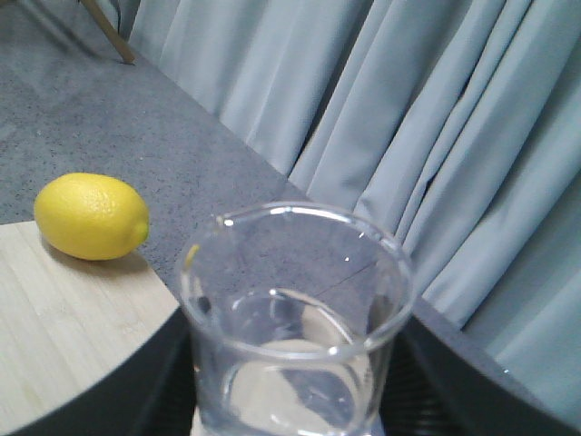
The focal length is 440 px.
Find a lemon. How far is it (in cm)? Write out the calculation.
Position in the image: (92, 217)
Endpoints: (91, 173), (91, 259)
Apparent span = 259 - 173 = 86 px
Physical span ≈ 6.3 cm
Distance from the camera = focal length × physical span / apparent span = 440 × 6.3 / 86 = 32.2 cm
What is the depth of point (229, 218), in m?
0.11
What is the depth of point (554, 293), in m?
0.49
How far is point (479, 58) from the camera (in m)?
0.50
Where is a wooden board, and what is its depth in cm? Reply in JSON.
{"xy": [75, 317], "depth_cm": 30.7}
